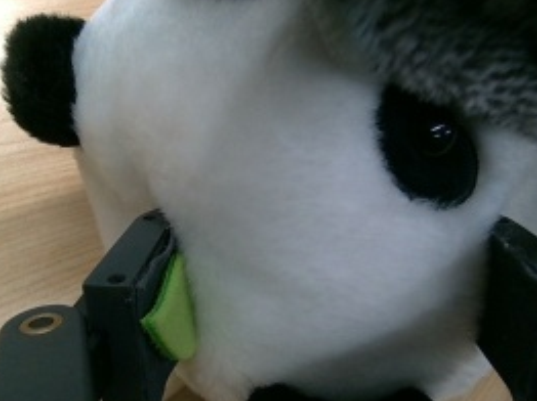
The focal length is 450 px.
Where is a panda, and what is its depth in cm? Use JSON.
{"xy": [333, 187], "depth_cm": 8.7}
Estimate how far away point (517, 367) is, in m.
0.077
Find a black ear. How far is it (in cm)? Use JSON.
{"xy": [39, 39], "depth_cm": 11.2}
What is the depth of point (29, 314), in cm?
7.2
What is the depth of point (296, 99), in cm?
8.5
